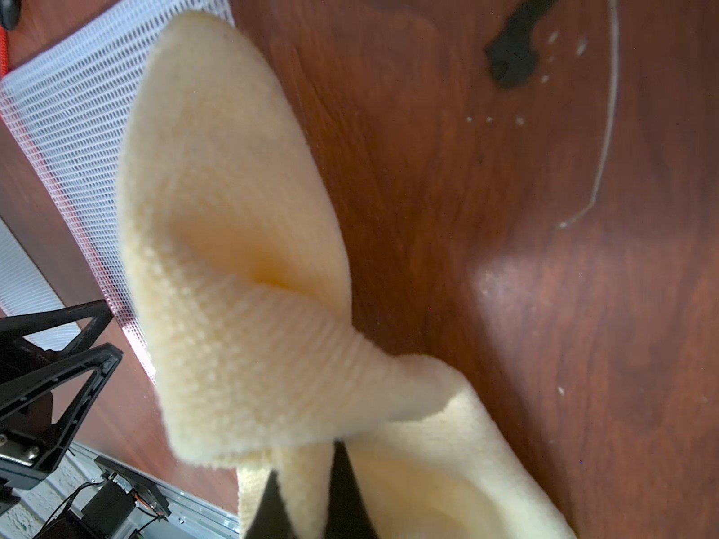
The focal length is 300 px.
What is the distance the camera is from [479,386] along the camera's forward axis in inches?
4.95

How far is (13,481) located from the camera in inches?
6.19

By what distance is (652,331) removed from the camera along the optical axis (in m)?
0.096

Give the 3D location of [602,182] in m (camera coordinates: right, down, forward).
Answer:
(0.059, -0.020, 0.083)

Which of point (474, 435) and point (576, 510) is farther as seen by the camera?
point (576, 510)

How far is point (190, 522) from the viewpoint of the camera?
411 millimetres

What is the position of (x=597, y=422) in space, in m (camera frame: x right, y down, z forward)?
(0.080, 0.049, 0.116)

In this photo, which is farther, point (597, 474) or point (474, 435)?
point (597, 474)

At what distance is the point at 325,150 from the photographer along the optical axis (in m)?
0.101

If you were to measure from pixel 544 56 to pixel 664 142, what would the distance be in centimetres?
3.2

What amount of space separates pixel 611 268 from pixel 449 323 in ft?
0.154

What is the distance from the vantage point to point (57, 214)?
180 millimetres

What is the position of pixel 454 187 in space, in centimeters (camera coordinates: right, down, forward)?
(2.7, -2.3, 9.4)

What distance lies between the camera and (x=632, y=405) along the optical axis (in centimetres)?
10.9

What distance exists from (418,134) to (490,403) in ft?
0.327

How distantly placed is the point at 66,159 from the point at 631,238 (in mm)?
248

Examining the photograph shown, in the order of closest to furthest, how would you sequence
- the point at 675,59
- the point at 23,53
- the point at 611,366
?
1. the point at 675,59
2. the point at 611,366
3. the point at 23,53

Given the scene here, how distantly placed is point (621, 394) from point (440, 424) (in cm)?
5.8

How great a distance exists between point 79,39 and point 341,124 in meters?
0.123

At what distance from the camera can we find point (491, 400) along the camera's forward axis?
127 mm

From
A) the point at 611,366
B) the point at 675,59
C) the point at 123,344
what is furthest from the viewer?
the point at 123,344

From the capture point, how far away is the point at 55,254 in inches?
8.11

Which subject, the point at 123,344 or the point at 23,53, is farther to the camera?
the point at 123,344
